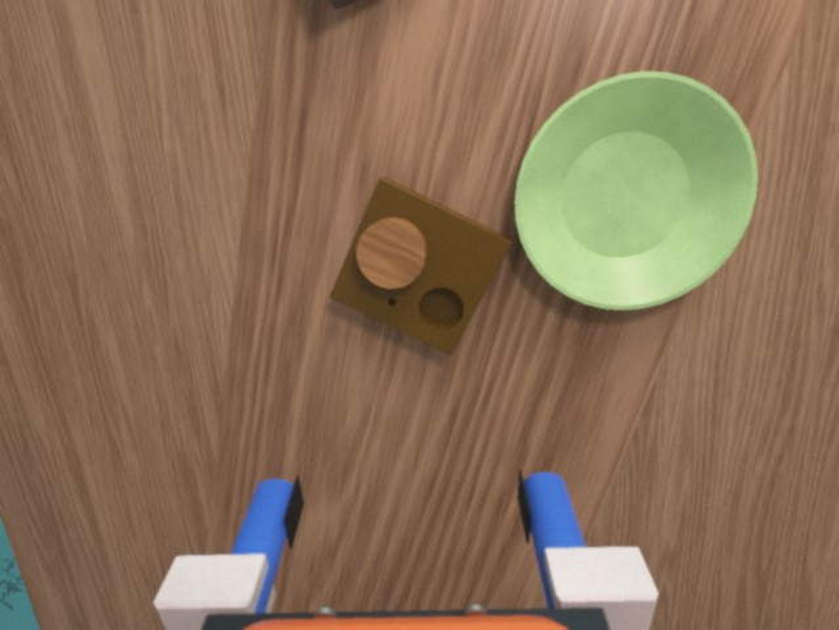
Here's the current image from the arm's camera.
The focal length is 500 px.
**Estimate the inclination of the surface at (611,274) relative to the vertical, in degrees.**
59

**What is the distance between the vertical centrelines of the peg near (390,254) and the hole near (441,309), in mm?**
50

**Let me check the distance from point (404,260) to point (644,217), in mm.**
158

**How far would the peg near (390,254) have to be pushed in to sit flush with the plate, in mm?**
14

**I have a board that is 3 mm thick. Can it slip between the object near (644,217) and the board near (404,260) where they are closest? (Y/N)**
Y

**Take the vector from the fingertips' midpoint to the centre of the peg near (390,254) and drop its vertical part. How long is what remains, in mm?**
55

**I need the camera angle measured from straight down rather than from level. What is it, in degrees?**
18

